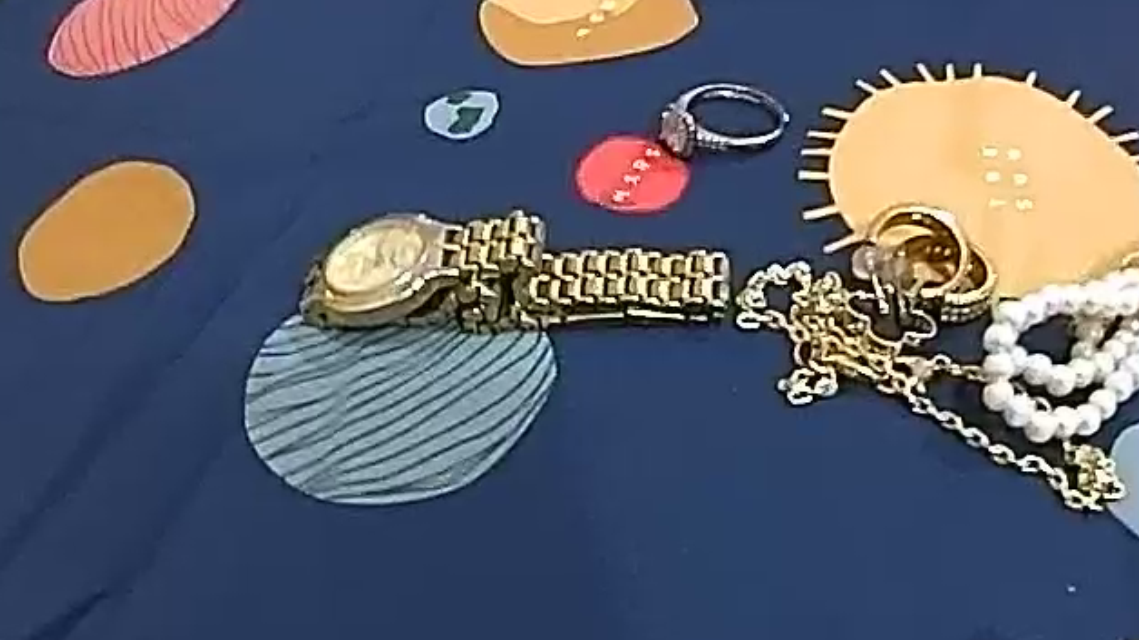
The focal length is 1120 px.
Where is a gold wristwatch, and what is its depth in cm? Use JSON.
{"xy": [476, 272], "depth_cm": 16.7}
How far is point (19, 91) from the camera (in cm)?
22.5
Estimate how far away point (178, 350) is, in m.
0.17
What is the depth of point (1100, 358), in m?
0.15
